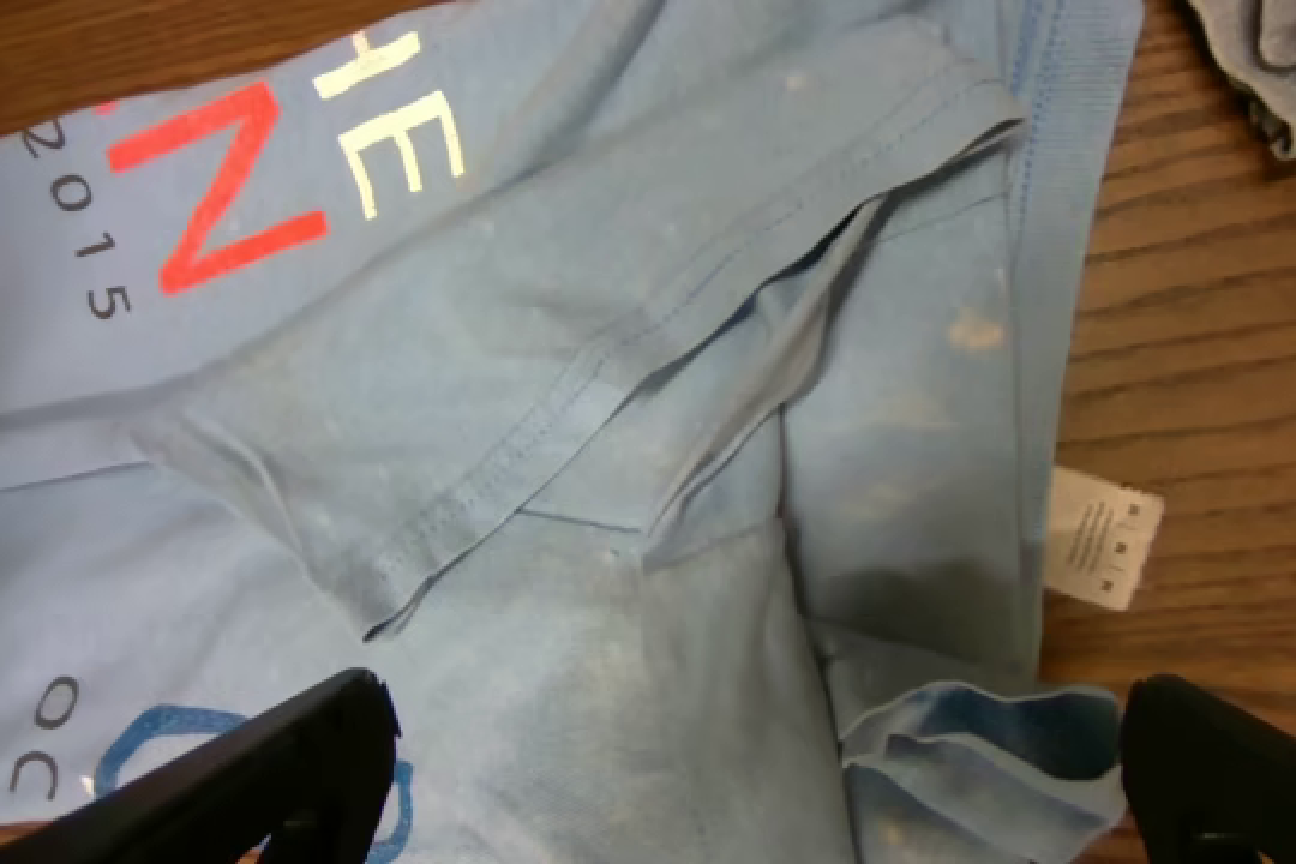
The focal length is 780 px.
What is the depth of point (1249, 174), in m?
0.163
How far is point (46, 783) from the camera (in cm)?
21.0
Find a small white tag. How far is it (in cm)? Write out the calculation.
Pixel: (1107, 517)
Edges: (1076, 596), (1111, 483)
Apparent span = sqrt((1111 - 1076)**2 + (596 - 483)**2) = 118 px
True span ~ 2.6 cm
Distance from the camera = focal length * true span / apparent span = 780 * 2.6 / 118 = 17.2 cm
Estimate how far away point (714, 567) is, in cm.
15.7
